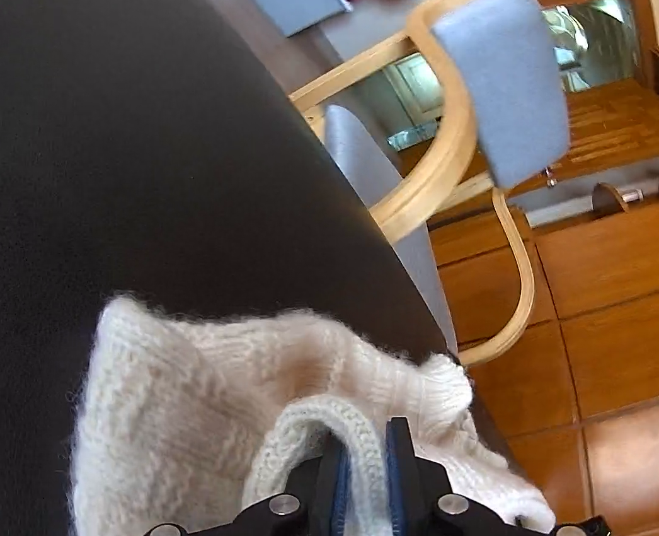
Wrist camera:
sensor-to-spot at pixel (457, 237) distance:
164.7 cm
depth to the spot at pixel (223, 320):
14.7 cm
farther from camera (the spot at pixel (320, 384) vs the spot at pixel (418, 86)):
the spot at pixel (418, 86)
